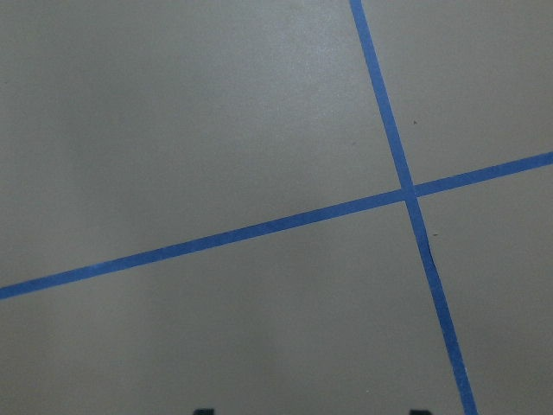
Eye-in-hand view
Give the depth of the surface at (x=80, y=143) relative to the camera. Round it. 35 centimeters
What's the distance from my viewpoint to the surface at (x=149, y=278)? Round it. 33 centimeters
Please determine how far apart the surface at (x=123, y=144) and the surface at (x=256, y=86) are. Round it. 13 centimeters
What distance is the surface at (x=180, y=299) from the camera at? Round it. 33 centimeters
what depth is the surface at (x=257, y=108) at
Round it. 35 centimeters
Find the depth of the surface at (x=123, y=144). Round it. 35 centimeters
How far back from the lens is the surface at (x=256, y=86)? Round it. 35 centimeters
